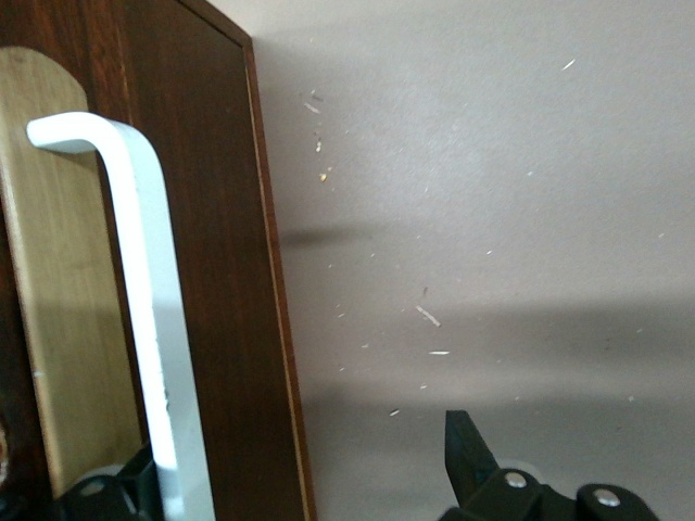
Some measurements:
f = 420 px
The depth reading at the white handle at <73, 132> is 5 inches.
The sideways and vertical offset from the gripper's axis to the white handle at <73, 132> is 3 inches to the left and 4 inches up.
